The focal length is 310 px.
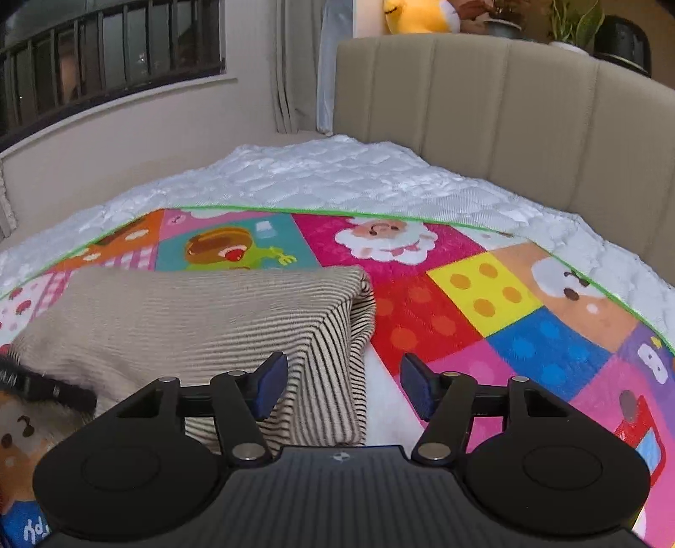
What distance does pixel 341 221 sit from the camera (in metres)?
0.420

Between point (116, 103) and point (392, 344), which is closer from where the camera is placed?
point (392, 344)

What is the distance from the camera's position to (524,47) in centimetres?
40.8

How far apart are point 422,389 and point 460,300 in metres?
0.212

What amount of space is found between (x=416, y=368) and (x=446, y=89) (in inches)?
27.56

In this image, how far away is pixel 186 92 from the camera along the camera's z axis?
3.941 ft

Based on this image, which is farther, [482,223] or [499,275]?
[482,223]

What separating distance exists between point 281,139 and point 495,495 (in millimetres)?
1722

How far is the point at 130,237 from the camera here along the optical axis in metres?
0.397

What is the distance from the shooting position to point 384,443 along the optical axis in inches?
7.30

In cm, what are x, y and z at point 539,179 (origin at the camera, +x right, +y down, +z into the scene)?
(38.9, -20.8, 50.3)

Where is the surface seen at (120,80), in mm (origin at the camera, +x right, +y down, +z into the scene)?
(-1089, -1009, 1008)

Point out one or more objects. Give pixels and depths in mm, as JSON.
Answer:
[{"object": "beige padded headboard", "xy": [506, 110], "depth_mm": 497}, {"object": "white quilted mattress", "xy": [329, 177], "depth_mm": 578}]

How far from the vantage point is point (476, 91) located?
52.9 cm

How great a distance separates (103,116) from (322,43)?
45.00 inches

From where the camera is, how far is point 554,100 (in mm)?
410

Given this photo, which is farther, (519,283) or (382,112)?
(382,112)

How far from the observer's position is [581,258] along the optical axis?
37.0 centimetres
